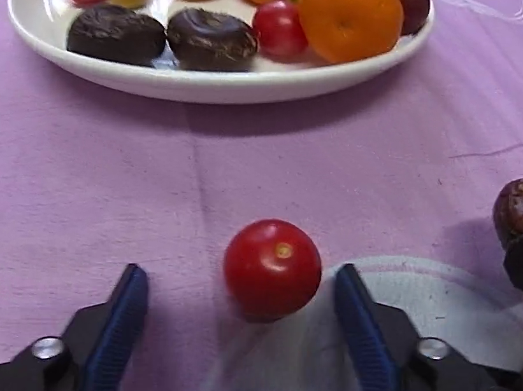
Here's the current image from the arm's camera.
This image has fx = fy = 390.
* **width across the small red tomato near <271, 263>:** 2.8 centimeters
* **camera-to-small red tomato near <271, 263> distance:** 10.6 centimeters
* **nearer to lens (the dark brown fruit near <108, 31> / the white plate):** the dark brown fruit
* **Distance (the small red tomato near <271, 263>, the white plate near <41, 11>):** 19.3 centimeters
